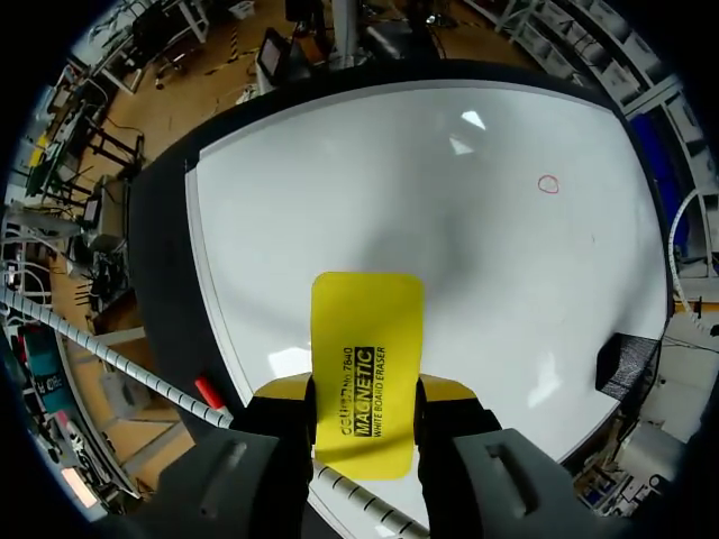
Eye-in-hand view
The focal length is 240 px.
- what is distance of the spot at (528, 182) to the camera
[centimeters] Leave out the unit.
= 19.9
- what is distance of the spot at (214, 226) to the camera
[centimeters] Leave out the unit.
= 19.3
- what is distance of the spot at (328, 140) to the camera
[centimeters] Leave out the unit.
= 19.7
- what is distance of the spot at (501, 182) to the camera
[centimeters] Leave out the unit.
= 19.9
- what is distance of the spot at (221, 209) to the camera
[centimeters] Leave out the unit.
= 19.4
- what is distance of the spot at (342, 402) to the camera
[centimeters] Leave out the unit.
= 8.6
